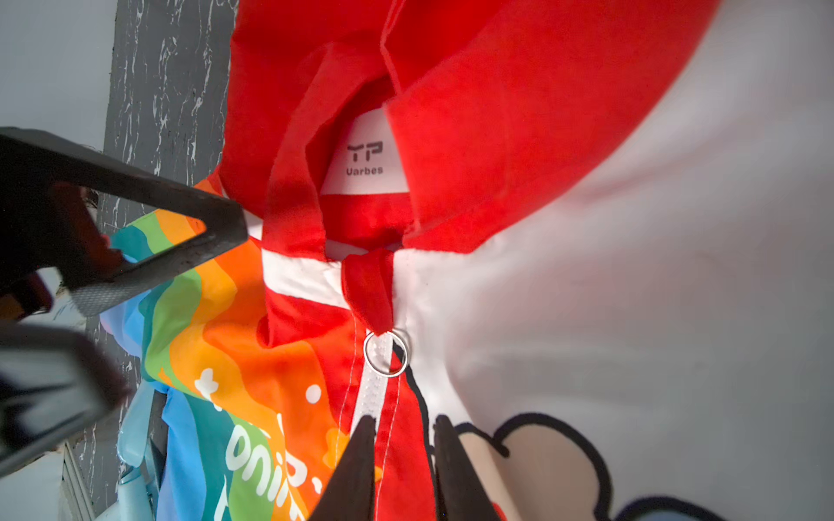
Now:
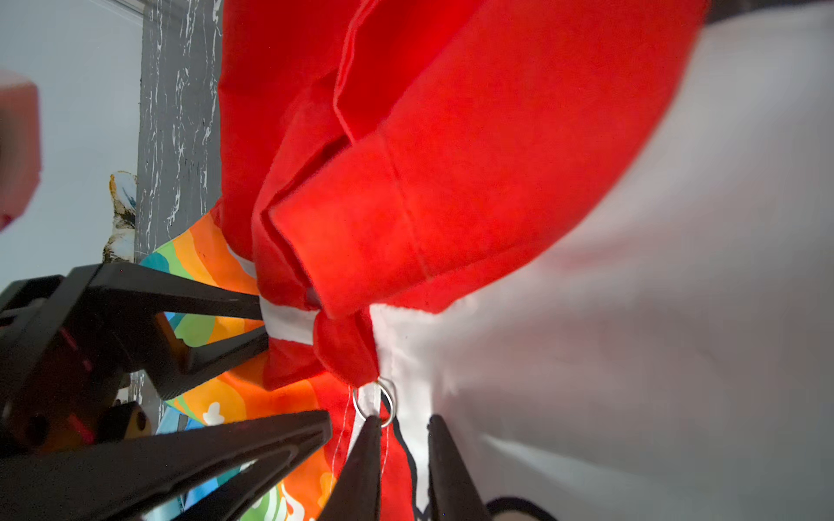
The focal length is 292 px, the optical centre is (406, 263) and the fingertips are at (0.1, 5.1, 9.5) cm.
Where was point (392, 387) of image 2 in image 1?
[407, 337]
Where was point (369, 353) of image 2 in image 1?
[387, 300]
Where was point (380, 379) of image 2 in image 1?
[394, 330]
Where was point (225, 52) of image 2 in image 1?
[240, 7]
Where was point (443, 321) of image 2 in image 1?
[470, 264]
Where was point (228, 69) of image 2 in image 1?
[243, 22]
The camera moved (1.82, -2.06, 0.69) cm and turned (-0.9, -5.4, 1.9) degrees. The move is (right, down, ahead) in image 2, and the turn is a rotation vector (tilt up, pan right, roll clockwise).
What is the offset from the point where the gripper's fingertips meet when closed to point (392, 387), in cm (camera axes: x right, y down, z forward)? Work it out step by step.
In image 1: (407, 337)
Lens distortion: small
Corrected for the turn = (407, 337) rotated by (0.9, 5.4, -1.9) degrees = (437, 332)
Shift in y = 332 - 387 = -55 px
Pixels from centre = 332 - 263 = 69 px
Depth = (focal length * move down - pixels from centre * move ahead) / shift = (292 * (-2.06) - 69 * 0.69) / (-55) = (-601.52 - 47.61) / (-55) = -649.13 / (-55) = 11.8 cm
Right of the camera: about -0.6 cm
Down from the camera: about 4.7 cm
Offset = (right, down, depth) - fingertips = (-0.6, 4.7, 11.8) - (0.1, 5.1, 9.5) = (-0.7, -0.4, 2.3) cm
Would closing now pinch that exact spot? no
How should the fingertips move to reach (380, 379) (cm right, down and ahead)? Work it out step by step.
In image 1: (394, 330)
Lens distortion: small
Corrected for the turn = (394, 330) rotated by (0.9, 5.4, -1.9) degrees = (424, 325)
Shift in y = 325 - 379 = -54 px
Pixels from centre = 325 - 263 = 62 px
Depth = (focal length * move down - pixels from centre * move ahead) / shift = (292 * (-2.06) - 62 * 0.69) / (-54) = (-601.52 - 42.78) / (-54) = -644.3 / (-54) = 11.9 cm
Right of the camera: about -1.1 cm
Down from the camera: about 4.4 cm
Offset = (right, down, depth) - fingertips = (-1.1, 4.4, 11.9) - (0.1, 5.1, 9.5) = (-1.2, -0.7, 2.4) cm
Would closing now pinch that exact spot? no
